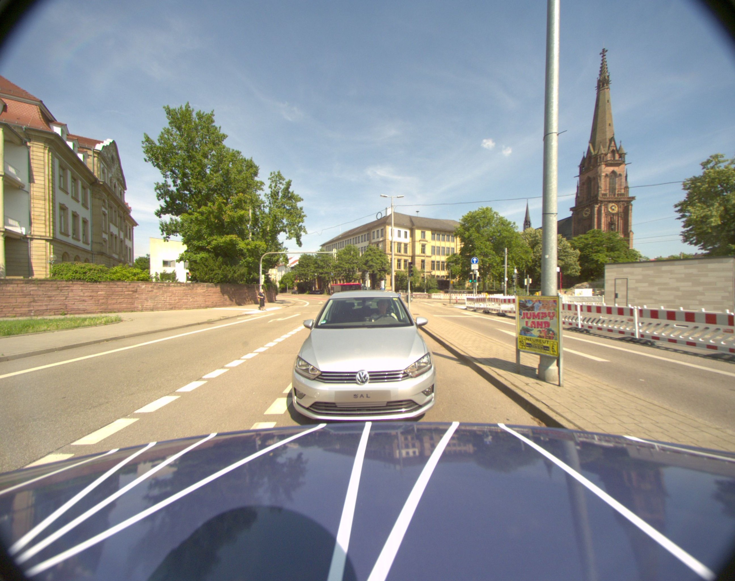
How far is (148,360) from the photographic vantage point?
6.80m

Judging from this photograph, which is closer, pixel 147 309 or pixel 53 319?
pixel 53 319

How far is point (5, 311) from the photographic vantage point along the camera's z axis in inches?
564

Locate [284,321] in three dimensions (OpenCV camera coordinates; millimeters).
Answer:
(-4910, 1634, 15011)

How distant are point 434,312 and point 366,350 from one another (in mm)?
17072

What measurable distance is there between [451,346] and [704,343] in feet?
27.4

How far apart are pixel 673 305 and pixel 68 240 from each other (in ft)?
153

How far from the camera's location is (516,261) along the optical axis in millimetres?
56228

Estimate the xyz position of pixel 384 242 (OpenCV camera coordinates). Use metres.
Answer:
(4.30, -13.50, 69.34)

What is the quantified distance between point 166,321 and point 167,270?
69242mm

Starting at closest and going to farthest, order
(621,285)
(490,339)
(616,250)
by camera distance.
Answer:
(490,339) → (621,285) → (616,250)

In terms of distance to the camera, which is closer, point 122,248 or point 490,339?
point 490,339

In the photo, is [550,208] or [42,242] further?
[42,242]

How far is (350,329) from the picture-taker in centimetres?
503

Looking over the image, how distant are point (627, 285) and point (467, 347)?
11.2 meters

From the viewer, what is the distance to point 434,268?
7573 cm

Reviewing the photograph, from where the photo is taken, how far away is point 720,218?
1335 inches

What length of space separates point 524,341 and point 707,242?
5361cm

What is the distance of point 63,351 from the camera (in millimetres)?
7616

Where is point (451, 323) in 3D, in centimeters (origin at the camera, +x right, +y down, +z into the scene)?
(404, 147, 1260)

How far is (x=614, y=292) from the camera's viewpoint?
12605 millimetres

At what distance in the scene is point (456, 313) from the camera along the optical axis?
19095 mm

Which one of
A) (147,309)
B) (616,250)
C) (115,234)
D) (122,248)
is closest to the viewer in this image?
(147,309)
